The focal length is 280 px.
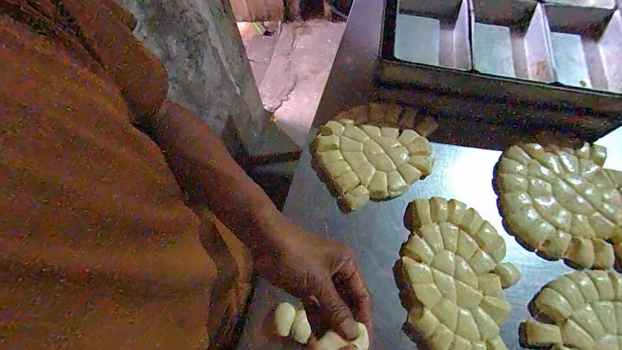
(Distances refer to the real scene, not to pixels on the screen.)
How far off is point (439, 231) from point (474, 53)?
0.426 metres

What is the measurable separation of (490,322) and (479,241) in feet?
0.391

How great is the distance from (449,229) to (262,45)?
1942 mm

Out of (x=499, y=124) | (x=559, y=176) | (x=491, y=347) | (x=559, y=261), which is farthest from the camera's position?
(x=499, y=124)

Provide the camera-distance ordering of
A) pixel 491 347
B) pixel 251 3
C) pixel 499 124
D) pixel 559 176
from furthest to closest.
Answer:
pixel 251 3
pixel 499 124
pixel 559 176
pixel 491 347

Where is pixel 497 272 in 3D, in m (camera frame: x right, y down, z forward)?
(0.295, 0.154, 0.443)

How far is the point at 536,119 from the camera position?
0.524 meters

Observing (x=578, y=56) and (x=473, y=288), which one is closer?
(x=473, y=288)

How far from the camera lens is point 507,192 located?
1.642 ft

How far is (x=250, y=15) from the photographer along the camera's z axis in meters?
2.000

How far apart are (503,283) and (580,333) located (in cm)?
10.7

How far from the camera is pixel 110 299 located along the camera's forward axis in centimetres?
32.3

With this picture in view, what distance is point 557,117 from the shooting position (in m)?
0.511

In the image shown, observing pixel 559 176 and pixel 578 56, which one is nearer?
pixel 559 176

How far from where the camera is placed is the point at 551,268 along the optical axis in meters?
0.448

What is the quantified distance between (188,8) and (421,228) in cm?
89.5

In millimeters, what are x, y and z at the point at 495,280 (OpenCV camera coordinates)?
(289, 165, 438)

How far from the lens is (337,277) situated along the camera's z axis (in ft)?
0.960

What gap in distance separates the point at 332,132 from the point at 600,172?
0.485 metres

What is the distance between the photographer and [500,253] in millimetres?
452

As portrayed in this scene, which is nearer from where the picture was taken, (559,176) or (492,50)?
(559,176)

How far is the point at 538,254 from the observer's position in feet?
1.514

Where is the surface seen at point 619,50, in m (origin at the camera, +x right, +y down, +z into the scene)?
(0.576, -0.233, 0.519)
